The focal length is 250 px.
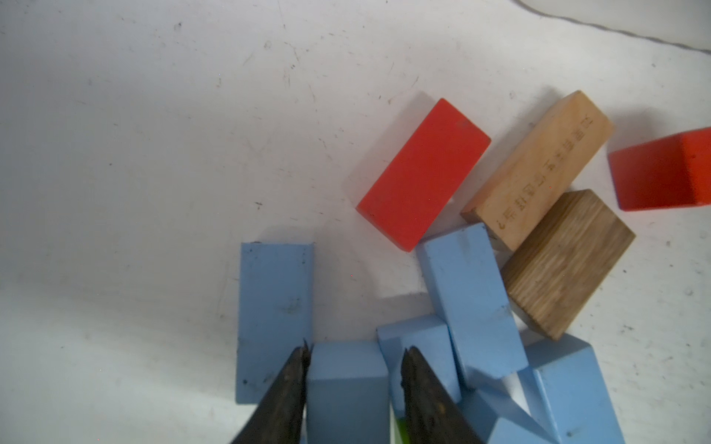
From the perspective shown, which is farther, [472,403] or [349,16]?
[349,16]

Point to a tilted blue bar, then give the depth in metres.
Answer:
(473, 304), 0.108 metres

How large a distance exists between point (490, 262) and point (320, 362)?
0.267ft

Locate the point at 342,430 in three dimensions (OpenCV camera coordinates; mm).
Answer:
(-4, 66, 82)

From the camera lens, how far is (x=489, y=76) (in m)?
0.13

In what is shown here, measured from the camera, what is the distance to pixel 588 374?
0.11 metres

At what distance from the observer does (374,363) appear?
0.317 ft

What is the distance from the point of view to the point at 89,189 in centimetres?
11.4

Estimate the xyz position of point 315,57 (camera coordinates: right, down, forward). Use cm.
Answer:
(-1.9, -7.4, 12.3)

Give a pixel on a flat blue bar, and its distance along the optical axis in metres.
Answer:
[273,308], 0.102 metres

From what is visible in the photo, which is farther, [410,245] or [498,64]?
[498,64]

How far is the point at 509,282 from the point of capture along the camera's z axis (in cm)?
11.1

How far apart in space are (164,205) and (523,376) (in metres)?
0.18

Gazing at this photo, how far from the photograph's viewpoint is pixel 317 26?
124 mm

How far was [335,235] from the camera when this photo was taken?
11.9cm

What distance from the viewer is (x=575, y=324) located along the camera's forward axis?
4.86 inches

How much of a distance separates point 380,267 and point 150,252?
4.18 inches

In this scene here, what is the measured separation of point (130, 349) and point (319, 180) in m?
0.11
